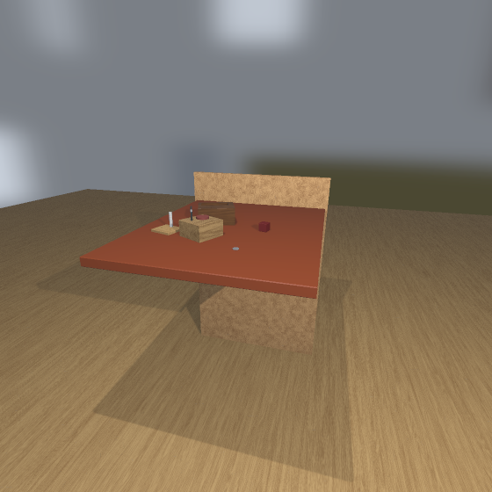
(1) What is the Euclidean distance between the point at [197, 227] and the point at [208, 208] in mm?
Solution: 184
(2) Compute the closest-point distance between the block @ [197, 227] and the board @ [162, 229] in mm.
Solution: 35
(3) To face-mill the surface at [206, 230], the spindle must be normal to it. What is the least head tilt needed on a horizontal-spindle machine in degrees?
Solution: 0
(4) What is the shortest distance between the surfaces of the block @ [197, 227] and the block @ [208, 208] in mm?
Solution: 42
